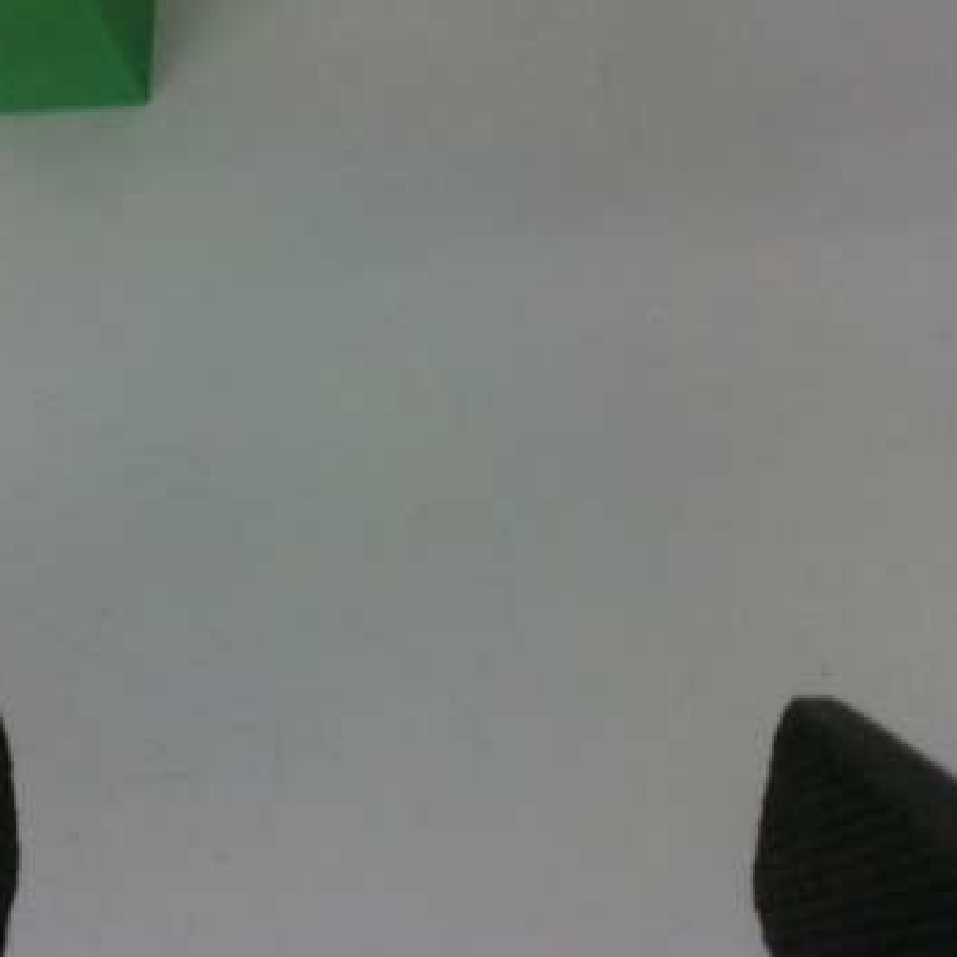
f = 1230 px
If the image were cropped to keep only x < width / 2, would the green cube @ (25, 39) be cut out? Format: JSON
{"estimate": "no"}
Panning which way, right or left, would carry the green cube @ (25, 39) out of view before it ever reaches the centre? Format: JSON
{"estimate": "right"}
